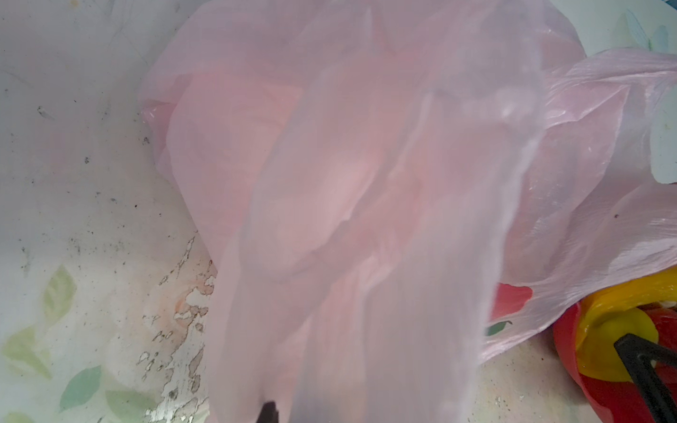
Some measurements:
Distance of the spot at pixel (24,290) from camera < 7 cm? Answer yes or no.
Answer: no
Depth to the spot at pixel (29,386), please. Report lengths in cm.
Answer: It's roughly 15.5 cm from the lens.
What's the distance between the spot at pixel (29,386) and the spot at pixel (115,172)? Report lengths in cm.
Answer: roughly 12.7 cm
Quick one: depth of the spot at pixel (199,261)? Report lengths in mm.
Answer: Somewhere near 207 mm.
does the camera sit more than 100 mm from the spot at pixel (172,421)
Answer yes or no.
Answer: yes
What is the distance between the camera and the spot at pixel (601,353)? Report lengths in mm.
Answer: I'd estimate 294 mm.
